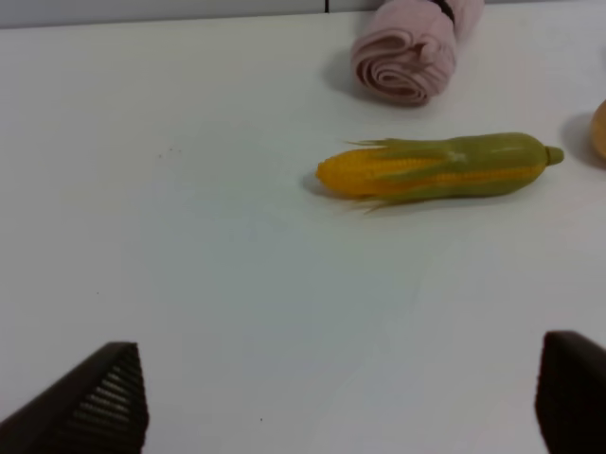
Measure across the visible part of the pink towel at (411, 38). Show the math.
Actual span ~ 7.9 cm
Opposite edges: (373, 20), (456, 59)
Span in pixels = sqrt((456 - 373)**2 + (59 - 20)**2) = 92 px
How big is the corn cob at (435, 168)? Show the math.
Actual span ~ 19.4 cm
Opposite edges: (316, 175), (558, 162)
Span in pixels = sqrt((558 - 316)**2 + (175 - 162)**2) = 242 px
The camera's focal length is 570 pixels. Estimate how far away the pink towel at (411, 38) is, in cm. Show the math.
Depth = focal length * actual span / span in pixels = 570 * 7.9 / 92 = 48.9 cm
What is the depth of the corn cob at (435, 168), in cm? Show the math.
Depth = focal length * actual span / span in pixels = 570 * 19.4 / 242 = 45.7 cm
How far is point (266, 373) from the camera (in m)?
0.361
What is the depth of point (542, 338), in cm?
37.4
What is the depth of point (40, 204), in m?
0.459
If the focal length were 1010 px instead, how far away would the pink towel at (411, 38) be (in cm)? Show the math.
Depth = focal length * actual span / span in pixels = 1010 * 7.9 / 92 = 86.7 cm
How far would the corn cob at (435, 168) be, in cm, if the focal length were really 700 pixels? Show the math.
Depth = focal length * actual span / span in pixels = 700 * 19.4 / 242 = 56.1 cm
